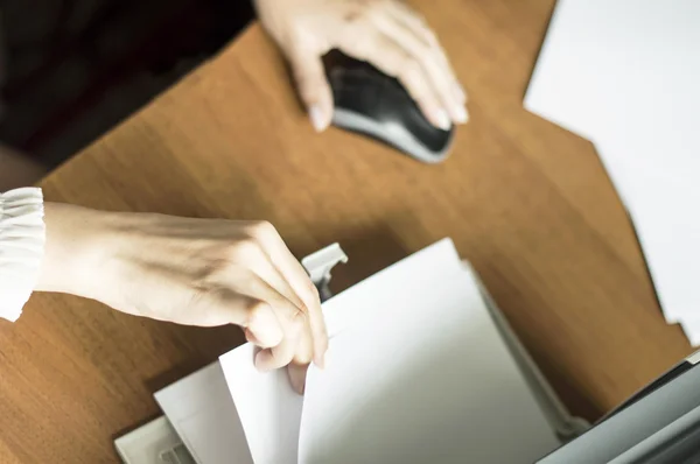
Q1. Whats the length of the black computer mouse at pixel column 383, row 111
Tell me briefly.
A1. 10.0cm.

